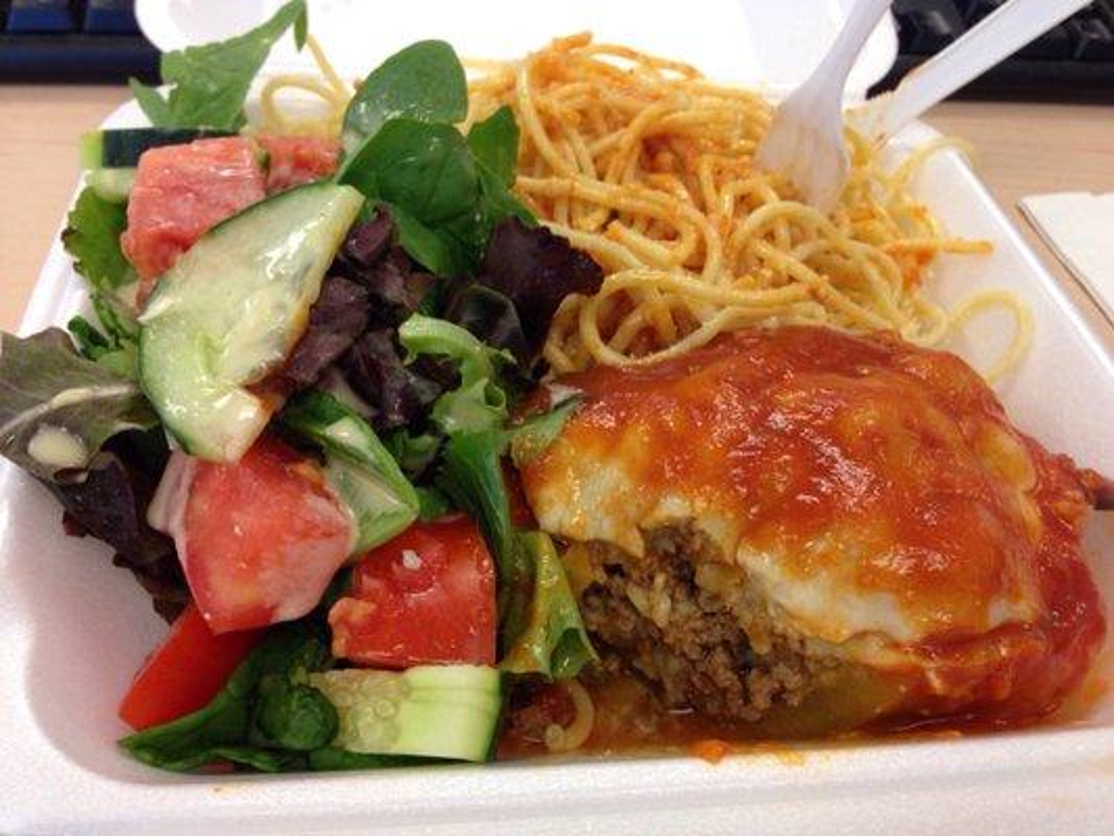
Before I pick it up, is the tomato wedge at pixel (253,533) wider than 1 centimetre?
Yes.
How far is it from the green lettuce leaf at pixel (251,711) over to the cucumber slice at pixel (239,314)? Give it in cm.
6.7 centimetres.
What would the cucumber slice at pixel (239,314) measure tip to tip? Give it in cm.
4.9 centimetres.
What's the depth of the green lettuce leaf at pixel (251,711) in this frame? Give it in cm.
27.4 centimetres.
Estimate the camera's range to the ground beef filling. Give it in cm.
28.1 centimetres.
